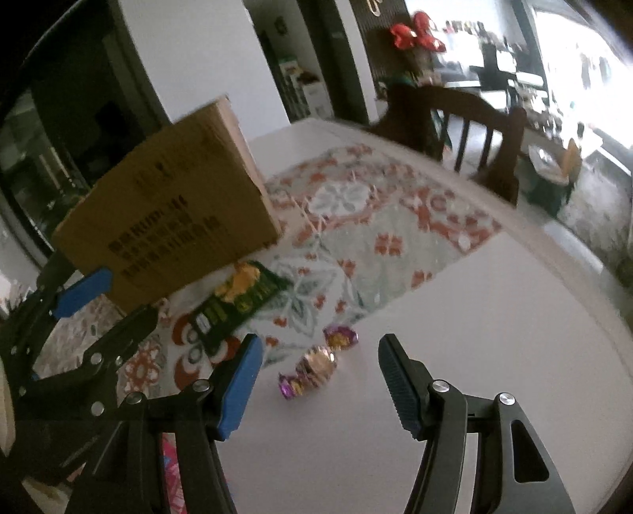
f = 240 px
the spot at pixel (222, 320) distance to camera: 18.4 cm
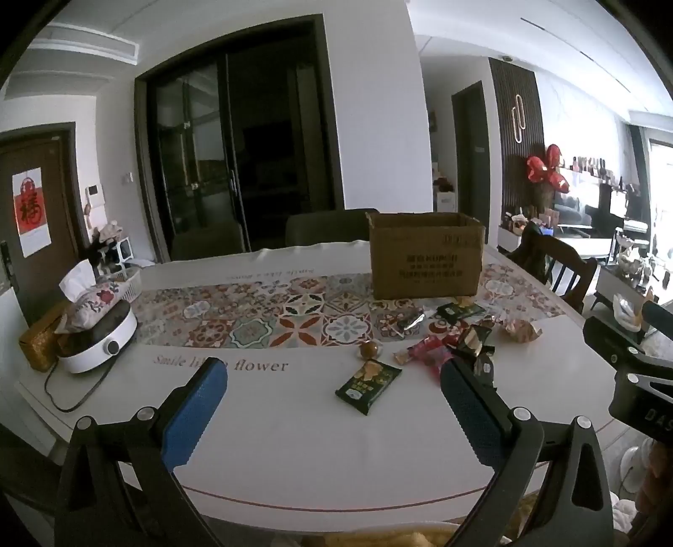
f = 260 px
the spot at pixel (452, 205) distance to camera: 339.0 cm
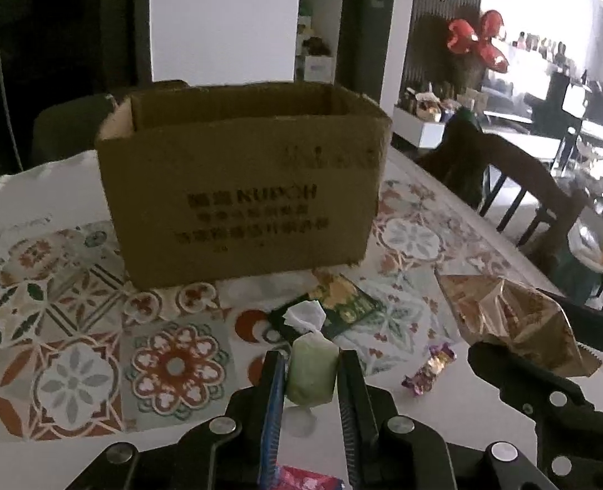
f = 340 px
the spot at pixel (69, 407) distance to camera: 19.2 cm
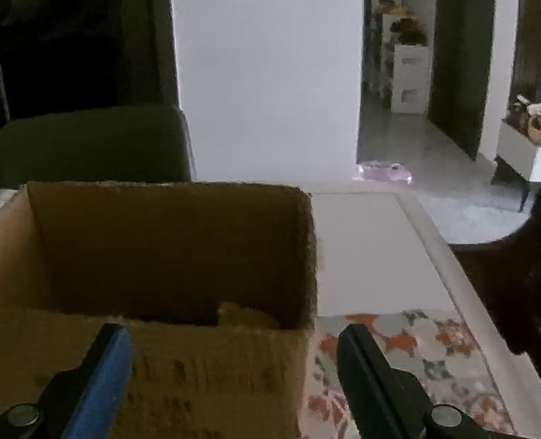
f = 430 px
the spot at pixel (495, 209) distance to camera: 204.8 cm
